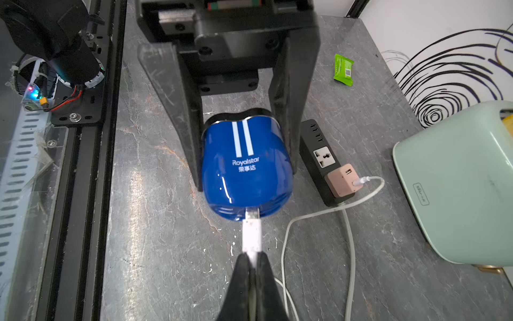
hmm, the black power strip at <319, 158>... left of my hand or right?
right
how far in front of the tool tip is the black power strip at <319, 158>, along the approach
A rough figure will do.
239 mm
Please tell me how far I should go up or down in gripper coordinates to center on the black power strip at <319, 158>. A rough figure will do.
down by 60 mm
